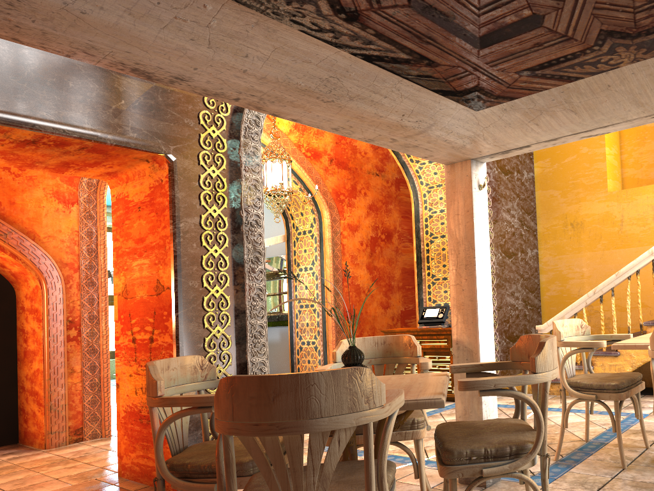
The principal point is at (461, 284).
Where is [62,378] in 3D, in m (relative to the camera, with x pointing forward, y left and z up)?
(6.39, 4.62, -1.10)

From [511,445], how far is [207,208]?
11.2 feet

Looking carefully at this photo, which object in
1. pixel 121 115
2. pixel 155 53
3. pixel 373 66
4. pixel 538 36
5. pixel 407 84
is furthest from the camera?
pixel 121 115

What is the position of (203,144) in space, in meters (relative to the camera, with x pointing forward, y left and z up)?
(4.62, 2.18, 1.19)

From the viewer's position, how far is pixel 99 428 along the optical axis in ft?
21.9

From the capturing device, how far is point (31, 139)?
150 inches

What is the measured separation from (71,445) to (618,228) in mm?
7976

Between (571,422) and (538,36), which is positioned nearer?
(538,36)

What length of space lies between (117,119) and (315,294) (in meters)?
6.05

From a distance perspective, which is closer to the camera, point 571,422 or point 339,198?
point 571,422

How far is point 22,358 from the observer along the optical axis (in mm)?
6639

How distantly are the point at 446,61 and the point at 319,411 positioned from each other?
174cm

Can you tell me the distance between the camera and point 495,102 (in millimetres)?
3240

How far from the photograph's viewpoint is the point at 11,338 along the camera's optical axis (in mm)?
6702

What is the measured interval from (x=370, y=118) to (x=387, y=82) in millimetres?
328

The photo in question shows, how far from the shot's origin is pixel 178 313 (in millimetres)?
4388

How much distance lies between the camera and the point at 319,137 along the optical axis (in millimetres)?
9744

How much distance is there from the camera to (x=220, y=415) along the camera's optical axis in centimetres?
201

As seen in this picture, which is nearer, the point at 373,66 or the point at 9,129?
the point at 373,66

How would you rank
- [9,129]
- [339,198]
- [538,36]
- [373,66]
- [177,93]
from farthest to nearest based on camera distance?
1. [339,198]
2. [177,93]
3. [9,129]
4. [373,66]
5. [538,36]

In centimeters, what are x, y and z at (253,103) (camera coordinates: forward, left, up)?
(278, 106, 92)

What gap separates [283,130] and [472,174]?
614cm

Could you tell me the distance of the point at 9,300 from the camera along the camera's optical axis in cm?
670
